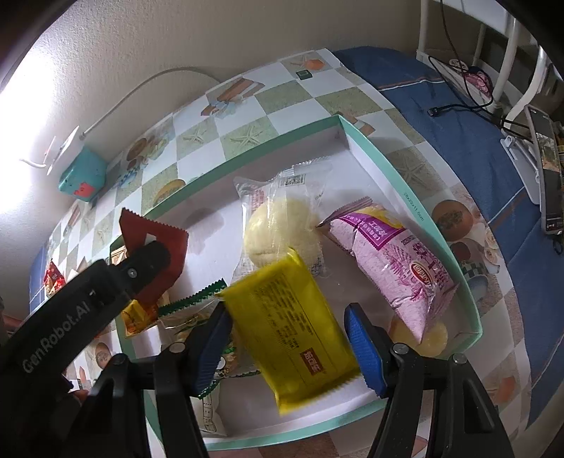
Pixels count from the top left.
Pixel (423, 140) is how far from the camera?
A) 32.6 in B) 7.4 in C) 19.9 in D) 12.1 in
B
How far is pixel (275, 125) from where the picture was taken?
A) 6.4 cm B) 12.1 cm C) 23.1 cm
C
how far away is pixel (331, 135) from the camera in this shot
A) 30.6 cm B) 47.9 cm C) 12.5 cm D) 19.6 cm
D
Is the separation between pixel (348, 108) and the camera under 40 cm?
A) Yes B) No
A
